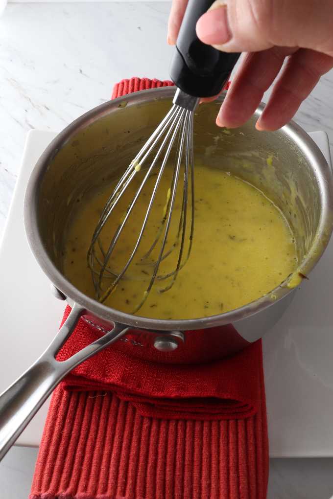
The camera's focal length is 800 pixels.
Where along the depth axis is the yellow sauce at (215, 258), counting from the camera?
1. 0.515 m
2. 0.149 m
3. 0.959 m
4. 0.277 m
1
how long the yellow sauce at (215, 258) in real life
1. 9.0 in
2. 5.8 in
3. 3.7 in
2
